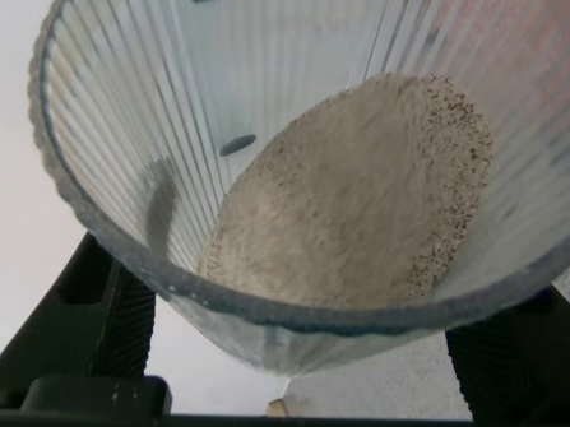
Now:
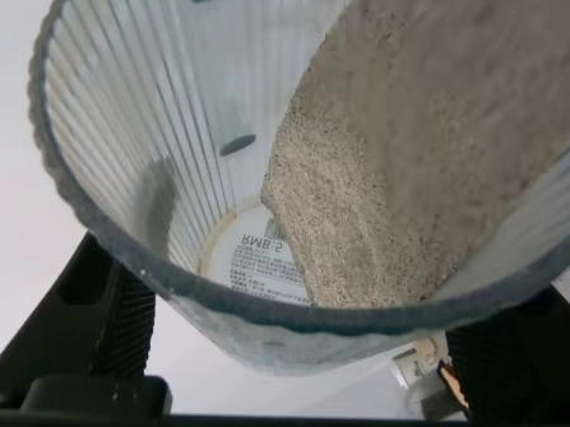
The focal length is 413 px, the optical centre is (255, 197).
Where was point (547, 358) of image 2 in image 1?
on the gripper
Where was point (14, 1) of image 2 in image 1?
out of view
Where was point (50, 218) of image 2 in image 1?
out of view
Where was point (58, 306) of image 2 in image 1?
on the gripper
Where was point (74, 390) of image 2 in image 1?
on the gripper
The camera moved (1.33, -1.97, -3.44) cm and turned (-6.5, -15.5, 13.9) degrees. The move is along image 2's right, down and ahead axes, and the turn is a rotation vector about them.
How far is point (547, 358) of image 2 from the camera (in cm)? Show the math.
Match in image 1: it moves with the camera, so can't triangulate
Depth by eye ≈ 6.9 cm
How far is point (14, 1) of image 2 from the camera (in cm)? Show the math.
Match in image 1: out of view, so can't triangulate
Depth by eye ≈ 33.5 cm
